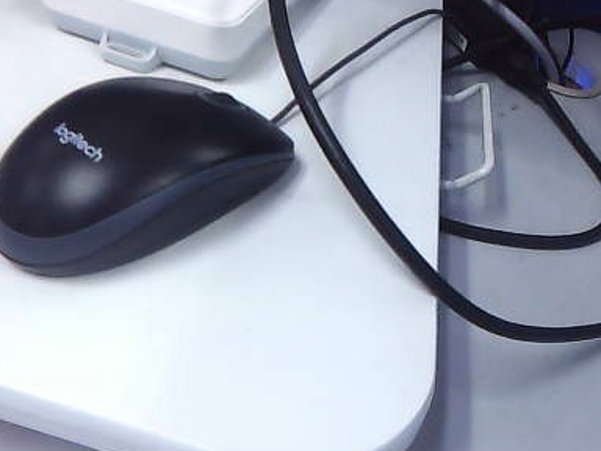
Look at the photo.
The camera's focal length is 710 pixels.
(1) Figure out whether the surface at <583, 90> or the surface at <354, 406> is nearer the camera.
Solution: The surface at <354, 406>.
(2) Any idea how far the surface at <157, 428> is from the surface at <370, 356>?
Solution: Roughly 2.6 inches.
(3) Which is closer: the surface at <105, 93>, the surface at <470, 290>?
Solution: The surface at <105, 93>.
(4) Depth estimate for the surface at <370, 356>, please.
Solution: Roughly 8.8 inches.
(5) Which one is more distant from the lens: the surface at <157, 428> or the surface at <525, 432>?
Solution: The surface at <525, 432>.
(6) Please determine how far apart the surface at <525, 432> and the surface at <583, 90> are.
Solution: Roughly 12.3 inches.
